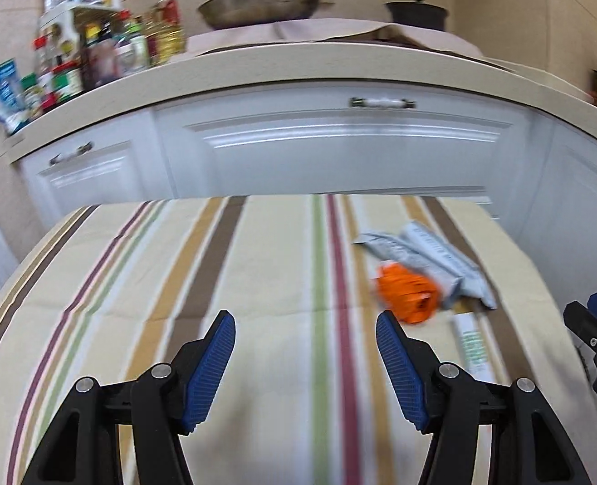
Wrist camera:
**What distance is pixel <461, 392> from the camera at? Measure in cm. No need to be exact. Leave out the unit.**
6

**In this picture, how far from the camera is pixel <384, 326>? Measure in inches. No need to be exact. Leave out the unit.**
4

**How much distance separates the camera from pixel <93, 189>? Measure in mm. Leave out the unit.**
452

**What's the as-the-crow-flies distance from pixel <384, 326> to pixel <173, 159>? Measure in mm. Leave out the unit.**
480

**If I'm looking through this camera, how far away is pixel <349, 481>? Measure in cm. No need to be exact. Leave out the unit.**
12

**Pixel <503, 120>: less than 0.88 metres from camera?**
yes

